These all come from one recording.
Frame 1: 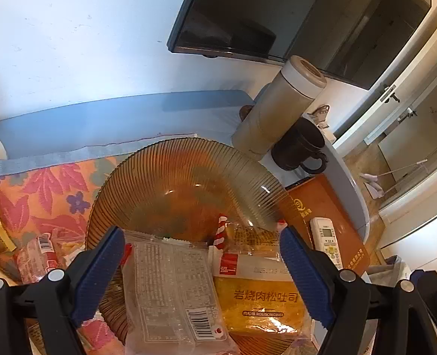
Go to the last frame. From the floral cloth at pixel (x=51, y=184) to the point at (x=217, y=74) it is 0.377 meters.
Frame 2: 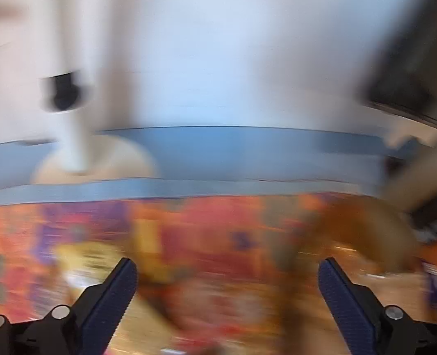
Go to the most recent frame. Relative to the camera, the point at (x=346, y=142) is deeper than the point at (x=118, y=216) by 0.210 meters.
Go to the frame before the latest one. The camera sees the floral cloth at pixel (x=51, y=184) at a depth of 0.227 meters.
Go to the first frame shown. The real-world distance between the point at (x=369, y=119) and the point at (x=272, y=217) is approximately 1.662 meters.
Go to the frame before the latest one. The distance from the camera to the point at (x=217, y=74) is 0.453 meters.
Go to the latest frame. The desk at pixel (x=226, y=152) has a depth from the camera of 0.350 meters.
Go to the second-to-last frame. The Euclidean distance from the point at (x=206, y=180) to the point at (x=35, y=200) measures 0.219 meters.
